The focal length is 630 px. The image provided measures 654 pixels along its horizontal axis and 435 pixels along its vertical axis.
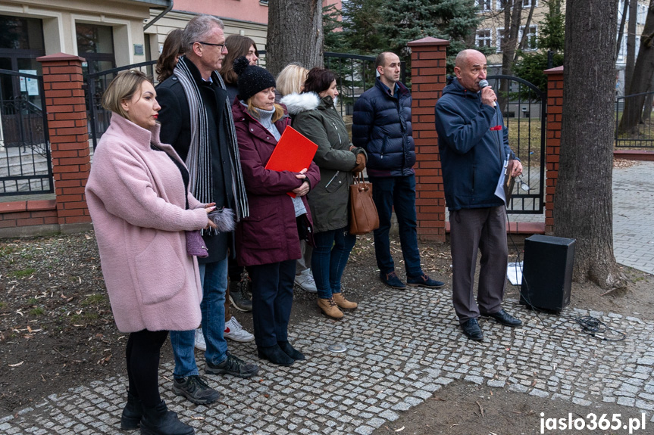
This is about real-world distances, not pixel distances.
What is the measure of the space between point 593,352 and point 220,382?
250cm

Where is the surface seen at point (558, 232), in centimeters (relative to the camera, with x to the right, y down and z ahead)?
(211, 14, 576)

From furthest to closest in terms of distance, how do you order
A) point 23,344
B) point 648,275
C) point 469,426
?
point 648,275
point 23,344
point 469,426

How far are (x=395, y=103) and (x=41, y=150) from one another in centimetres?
441

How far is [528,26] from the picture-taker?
86.5ft

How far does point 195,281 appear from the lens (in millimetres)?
3160

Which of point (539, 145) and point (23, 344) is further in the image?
point (539, 145)

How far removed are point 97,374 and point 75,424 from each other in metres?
0.65

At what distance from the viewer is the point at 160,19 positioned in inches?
789

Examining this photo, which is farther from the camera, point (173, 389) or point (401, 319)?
point (401, 319)

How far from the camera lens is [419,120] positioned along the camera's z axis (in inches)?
274

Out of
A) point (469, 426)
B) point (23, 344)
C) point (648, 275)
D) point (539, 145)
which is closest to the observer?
point (469, 426)

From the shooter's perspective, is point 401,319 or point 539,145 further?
point 539,145

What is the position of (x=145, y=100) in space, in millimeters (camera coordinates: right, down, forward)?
(-855, -554, 2980)

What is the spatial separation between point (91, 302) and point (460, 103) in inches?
127

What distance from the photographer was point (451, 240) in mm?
4715

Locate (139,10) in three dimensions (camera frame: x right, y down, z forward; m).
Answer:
(-5.29, -5.85, 17.86)

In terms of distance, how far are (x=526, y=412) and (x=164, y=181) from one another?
2309 mm

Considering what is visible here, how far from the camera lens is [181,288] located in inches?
117

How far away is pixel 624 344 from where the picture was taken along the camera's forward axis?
4.43 meters

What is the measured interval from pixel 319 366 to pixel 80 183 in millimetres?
4304

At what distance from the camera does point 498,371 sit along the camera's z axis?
13.1 feet

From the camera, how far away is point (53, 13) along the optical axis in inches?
611
